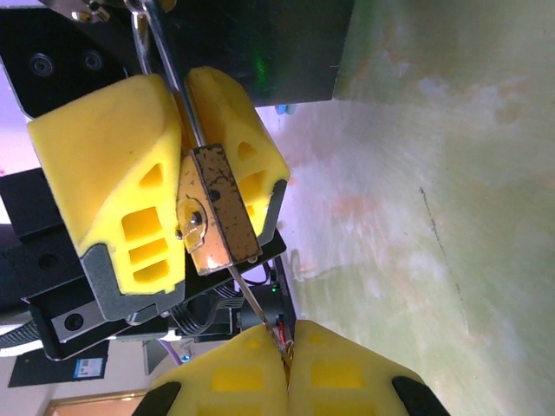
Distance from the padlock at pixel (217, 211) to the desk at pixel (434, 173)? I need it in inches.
about 2.6 inches
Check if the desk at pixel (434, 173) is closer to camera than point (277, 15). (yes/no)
yes
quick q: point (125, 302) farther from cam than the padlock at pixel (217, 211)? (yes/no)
yes
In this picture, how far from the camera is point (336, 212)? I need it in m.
about 0.206 metres
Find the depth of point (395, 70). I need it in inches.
about 4.6 inches
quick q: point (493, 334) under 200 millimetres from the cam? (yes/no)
yes
